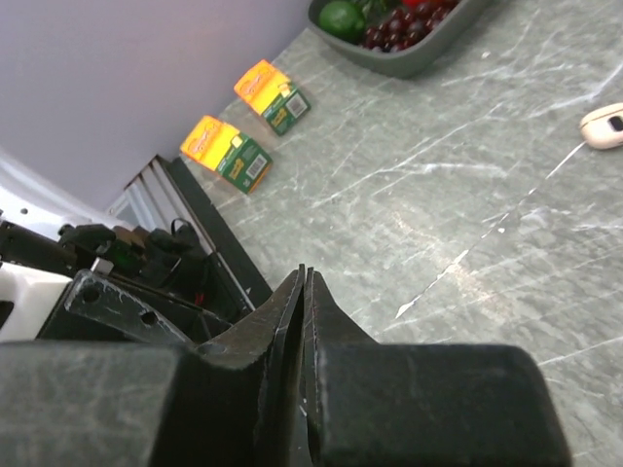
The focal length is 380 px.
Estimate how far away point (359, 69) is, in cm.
60.7
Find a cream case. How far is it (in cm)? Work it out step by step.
Location: (602, 125)
Edges: (601, 108), (601, 149)
Size in the image = 149 − 108 = 41 px
Real size ≈ 4.4 cm
Distance from the camera = focal length × real size / size in the image = 380 × 4.4 / 41 = 40.8 cm
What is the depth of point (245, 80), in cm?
64.3
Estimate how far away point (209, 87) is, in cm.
71.4
